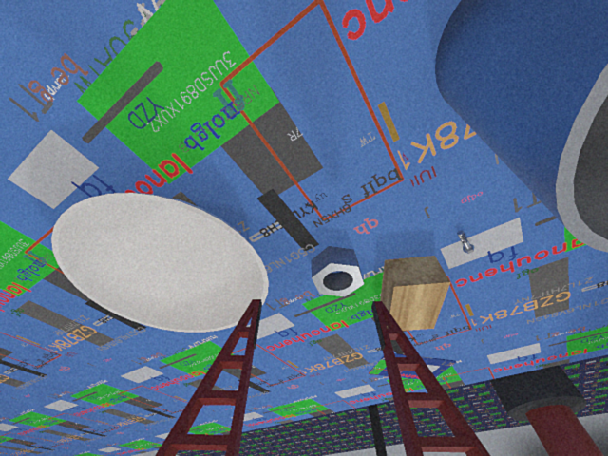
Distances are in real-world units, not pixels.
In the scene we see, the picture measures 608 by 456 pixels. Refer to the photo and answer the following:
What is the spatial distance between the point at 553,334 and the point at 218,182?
0.342 meters

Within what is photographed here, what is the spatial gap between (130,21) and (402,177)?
0.469 ft

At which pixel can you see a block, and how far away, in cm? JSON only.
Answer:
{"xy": [414, 291], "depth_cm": 16.9}

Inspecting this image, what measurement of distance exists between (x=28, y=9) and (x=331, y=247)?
178 mm

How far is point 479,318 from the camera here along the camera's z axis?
0.765 ft

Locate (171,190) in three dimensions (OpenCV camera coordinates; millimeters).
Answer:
(-78, -22, 149)

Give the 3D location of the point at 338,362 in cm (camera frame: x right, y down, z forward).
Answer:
(3.9, 15.3, 28.7)

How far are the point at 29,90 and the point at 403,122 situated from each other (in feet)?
0.577

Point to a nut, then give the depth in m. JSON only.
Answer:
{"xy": [336, 279], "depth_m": 0.188}

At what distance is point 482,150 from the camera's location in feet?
0.441

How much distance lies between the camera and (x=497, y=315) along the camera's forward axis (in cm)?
23.0

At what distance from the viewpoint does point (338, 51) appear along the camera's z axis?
10.8cm

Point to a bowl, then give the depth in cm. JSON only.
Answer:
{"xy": [159, 261], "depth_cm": 18.0}

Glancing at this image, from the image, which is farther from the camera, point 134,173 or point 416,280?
point 416,280

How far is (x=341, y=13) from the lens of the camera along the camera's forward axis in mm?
100

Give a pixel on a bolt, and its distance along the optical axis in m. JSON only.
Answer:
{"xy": [465, 242], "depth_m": 0.169}

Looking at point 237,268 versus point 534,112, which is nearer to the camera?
point 534,112

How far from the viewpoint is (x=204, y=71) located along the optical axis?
0.112 metres

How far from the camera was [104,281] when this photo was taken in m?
0.174

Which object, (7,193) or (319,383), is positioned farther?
(319,383)

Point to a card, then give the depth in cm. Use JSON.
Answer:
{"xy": [432, 363], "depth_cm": 28.7}

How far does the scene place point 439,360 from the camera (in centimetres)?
28.3

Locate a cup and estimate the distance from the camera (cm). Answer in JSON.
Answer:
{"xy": [537, 98], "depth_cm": 5.1}
